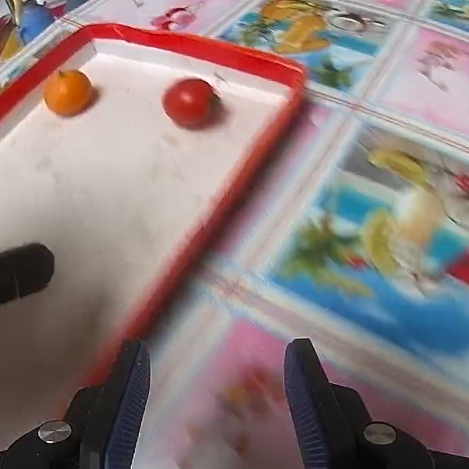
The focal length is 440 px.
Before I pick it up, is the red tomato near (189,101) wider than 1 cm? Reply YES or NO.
YES
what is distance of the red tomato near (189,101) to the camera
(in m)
Estimated at 0.249 m.
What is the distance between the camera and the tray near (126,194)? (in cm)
24.7 cm or so.
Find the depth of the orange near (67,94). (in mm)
About 280 mm from the camera.
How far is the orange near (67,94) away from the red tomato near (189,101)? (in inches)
3.7 in or so.
